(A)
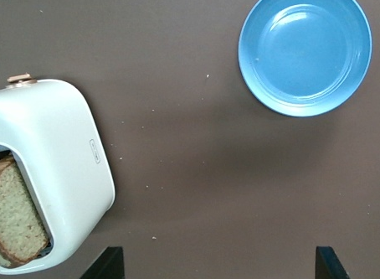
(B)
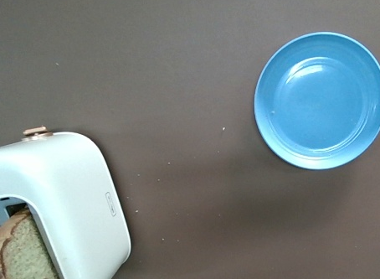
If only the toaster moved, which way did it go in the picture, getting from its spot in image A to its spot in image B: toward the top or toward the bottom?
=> Toward the bottom.
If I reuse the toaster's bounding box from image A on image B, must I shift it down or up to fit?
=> Down.
